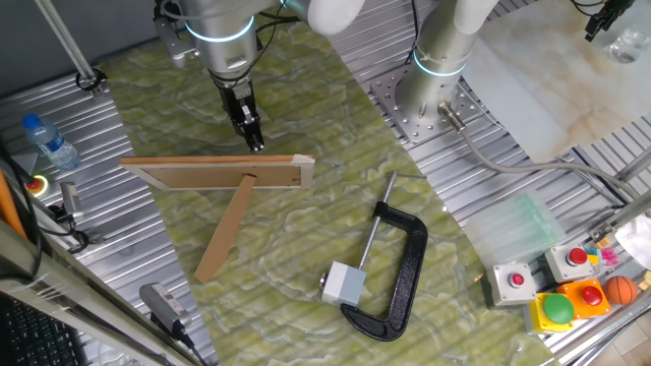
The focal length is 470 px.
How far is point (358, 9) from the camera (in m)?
0.657
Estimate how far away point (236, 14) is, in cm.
65.0
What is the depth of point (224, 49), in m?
0.694
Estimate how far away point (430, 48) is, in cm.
102.9
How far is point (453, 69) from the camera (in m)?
1.069
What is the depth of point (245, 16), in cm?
67.0
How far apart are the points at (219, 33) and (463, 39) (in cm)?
55.3
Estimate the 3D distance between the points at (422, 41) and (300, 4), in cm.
49.1
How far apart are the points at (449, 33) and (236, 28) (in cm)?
49.7
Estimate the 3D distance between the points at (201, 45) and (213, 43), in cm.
1.7
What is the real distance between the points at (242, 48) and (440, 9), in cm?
45.7
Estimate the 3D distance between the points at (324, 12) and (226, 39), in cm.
15.8
